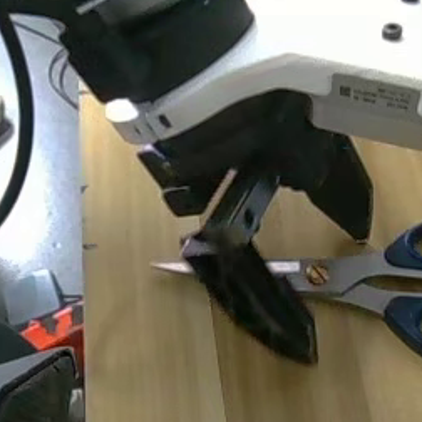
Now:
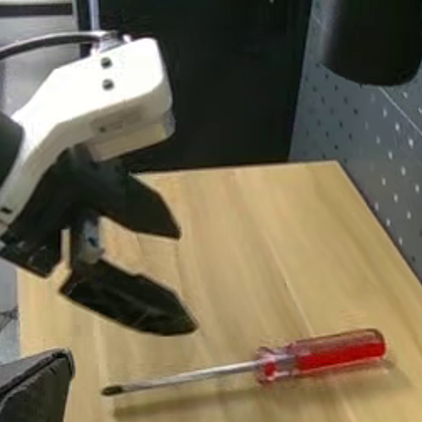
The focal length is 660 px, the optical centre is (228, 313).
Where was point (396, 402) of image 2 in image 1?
out of view
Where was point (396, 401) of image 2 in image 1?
out of view
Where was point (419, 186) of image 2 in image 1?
out of view
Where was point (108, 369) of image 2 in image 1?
out of view
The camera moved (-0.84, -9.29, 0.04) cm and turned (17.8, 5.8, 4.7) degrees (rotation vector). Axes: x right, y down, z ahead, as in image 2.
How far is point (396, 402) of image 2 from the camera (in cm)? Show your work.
In image 1: out of view, so can't triangulate
Estimated depth: about 39.4 cm
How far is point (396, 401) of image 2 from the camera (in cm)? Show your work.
In image 1: out of view, so can't triangulate
Estimated depth: about 39.5 cm
